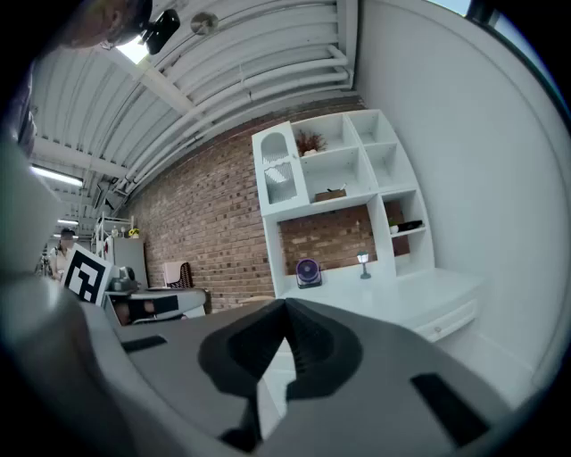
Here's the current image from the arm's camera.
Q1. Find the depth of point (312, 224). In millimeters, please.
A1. 1036mm

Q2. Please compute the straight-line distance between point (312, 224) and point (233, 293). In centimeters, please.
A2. 95.5cm

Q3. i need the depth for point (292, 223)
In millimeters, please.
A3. 1074mm

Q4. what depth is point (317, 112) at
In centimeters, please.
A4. 111.8cm

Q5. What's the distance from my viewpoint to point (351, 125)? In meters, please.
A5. 0.716m

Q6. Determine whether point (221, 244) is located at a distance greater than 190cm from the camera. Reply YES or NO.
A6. NO

